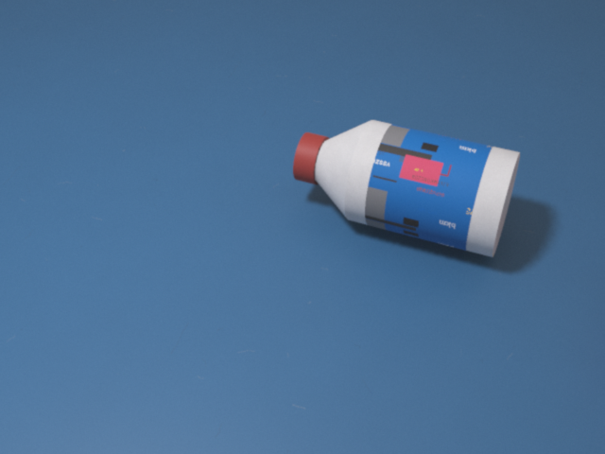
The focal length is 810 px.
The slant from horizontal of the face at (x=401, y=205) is 77 degrees.
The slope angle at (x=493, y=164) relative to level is 8 degrees.
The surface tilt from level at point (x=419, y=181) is 47 degrees.
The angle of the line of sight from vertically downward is 47 degrees.
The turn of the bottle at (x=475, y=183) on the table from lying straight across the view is 22 degrees.
